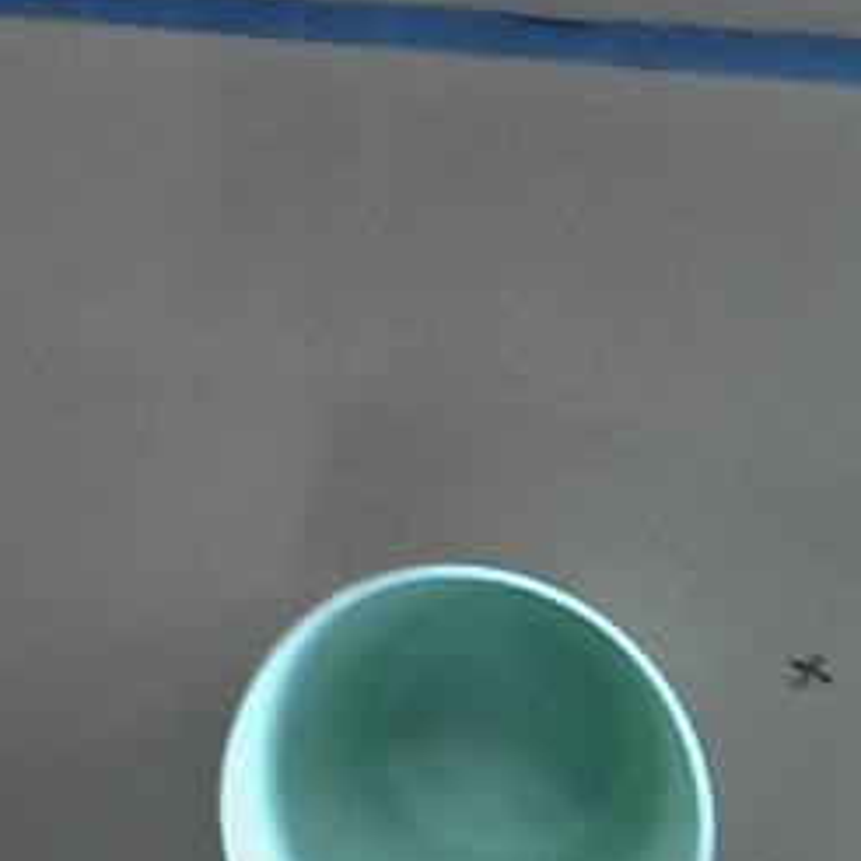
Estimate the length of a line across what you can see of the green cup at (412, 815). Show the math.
Real size ~ 7.9 cm
Endpoints: (218, 815), (715, 815)
Size in pixels = 715 - 218 = 497 px
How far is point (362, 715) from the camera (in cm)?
32.8
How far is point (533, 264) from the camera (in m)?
0.34
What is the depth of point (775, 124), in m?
0.33
